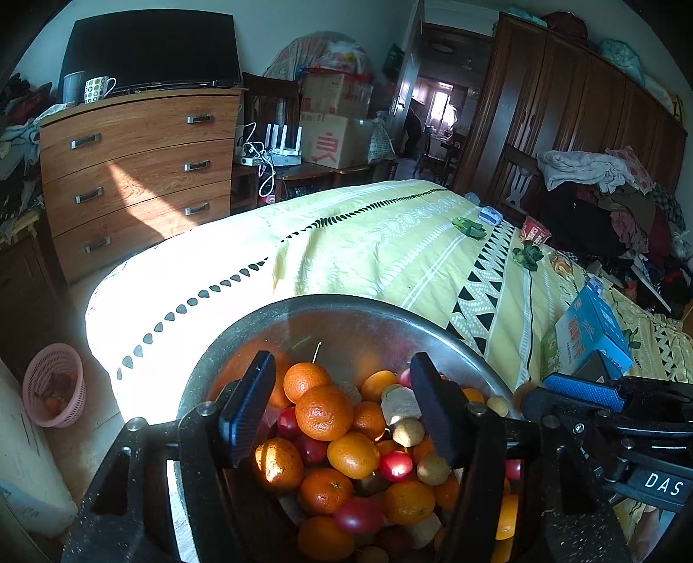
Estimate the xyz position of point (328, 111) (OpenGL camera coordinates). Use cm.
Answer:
(-10.1, 101.0, -128.0)

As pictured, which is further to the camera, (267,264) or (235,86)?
(235,86)

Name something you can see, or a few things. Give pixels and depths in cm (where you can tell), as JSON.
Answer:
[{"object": "metal bowl", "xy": [347, 316], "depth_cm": 24.4}, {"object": "wooden dresser", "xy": [130, 173], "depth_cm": 58.6}, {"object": "pink basket", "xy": [54, 386]}, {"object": "yellow bedspread", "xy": [390, 251], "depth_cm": 50.2}]

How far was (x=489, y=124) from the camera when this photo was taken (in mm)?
1499

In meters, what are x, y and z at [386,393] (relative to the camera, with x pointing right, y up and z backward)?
(0.033, -0.088, -0.209)

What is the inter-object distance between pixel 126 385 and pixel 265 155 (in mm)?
1181

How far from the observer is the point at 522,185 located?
151.9 centimetres

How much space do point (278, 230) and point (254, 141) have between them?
96.8cm

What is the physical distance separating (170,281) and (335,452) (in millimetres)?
280

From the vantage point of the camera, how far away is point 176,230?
845mm

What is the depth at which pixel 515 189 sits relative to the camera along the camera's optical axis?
1.565 m

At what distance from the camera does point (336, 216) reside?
556 millimetres

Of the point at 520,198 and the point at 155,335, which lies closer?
the point at 155,335

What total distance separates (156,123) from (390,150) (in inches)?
63.85

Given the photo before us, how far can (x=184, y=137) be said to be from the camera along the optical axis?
0.685m

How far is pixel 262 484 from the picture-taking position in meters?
0.131

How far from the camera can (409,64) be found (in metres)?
1.599

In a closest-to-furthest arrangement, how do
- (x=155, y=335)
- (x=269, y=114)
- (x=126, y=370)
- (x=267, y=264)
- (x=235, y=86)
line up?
(x=126, y=370) → (x=155, y=335) → (x=267, y=264) → (x=235, y=86) → (x=269, y=114)
